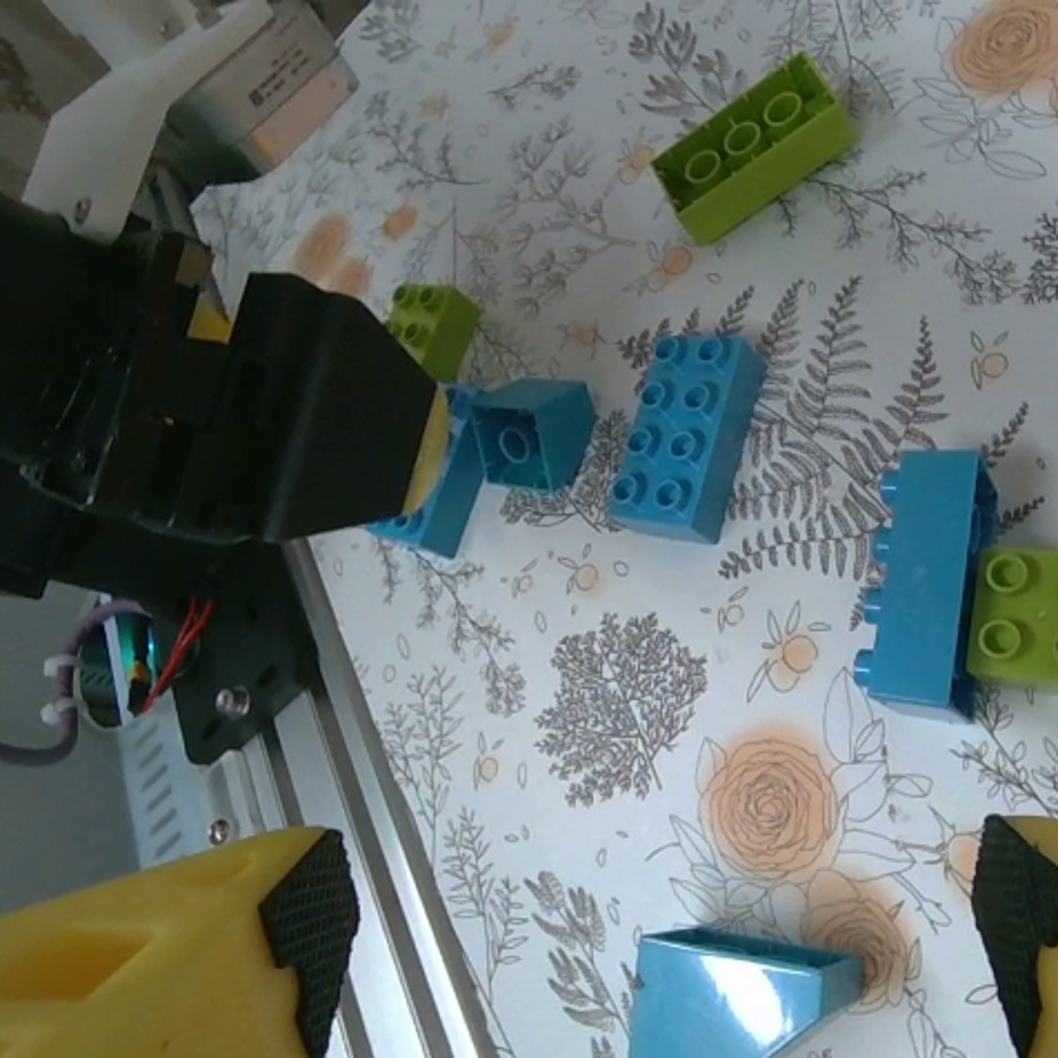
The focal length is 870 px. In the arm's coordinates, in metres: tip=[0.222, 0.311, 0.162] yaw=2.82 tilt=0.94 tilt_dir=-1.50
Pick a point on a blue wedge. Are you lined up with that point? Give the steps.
Blue wedge: pixel (736, 1005)
Where the gripper would land, going straight down: (943, 879)
Gap right in the image ≈ -0.043 m
Gap up in the image ≈ -0.026 m
Image right, in the arm's axes = (cos(yaw), sin(yaw)) = (cos(2.82), sin(2.82)) = (-0.949, 0.316)
Image up, in the arm's axes = (-sin(yaw), cos(yaw)) = (-0.316, -0.949)
Move = gap right × image right + gap up × image up = -0.043 × (-0.949, 0.316) + (-0.026) × (-0.316, -0.949) = (0.049, 0.011) m
Goal = tip + move = (0.222, 0.311) + (0.049, 0.011) = (0.271, 0.322) m
Distance to move = √(0.049² + 0.011²) = 0.050 m
Lined up (within 0.02 m)? 0.050 ≥ 0.02, so no
